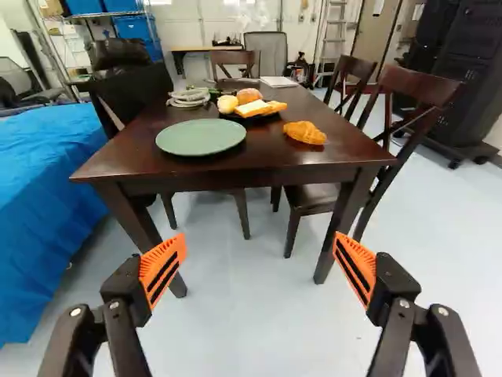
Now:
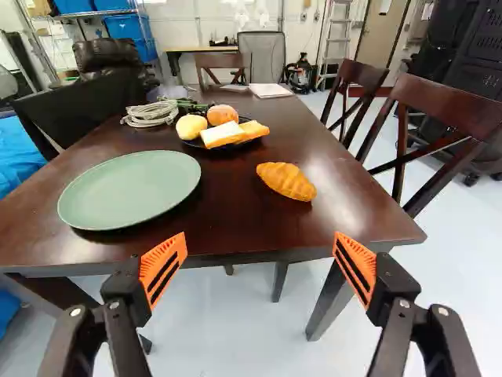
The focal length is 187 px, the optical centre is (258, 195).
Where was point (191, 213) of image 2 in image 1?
[244, 151]
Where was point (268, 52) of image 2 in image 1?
[272, 51]
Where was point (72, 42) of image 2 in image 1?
[83, 41]
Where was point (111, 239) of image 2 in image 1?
[198, 162]
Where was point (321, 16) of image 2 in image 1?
[317, 17]
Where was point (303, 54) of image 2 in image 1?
[301, 53]
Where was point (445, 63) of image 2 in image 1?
[432, 60]
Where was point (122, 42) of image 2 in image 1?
[133, 42]
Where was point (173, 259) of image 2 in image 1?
on the gripper
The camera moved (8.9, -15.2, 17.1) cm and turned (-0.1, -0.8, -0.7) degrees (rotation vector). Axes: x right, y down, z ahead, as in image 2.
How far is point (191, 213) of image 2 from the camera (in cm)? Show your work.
In image 1: (244, 151)
Lens distortion: small
With the camera's turn undone = (244, 151) rotated by (0.1, 0.8, 0.7) degrees = (247, 151)
Disparity in y = 151 - 213 = -62 px
Pixels from centre = 151 - 195 = -44 px
Depth = (focal length × move down - pixels from centre × move ahead) / disparity = (187 × (-15.2) - (-44) × 17.1) / (-62) = (-2842.4 - (-752.4)) / (-62) = -2090 / (-62) = 33.7 cm
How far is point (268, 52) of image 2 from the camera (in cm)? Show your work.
In image 1: (272, 51)
Lens distortion: small
With the camera's turn undone = (272, 51) rotated by (0.1, 0.8, 0.7) degrees = (276, 51)
Disparity in x = 276 - 268 = 8 px, too small to triangulate
Estimated depth ≈ 161.2 cm
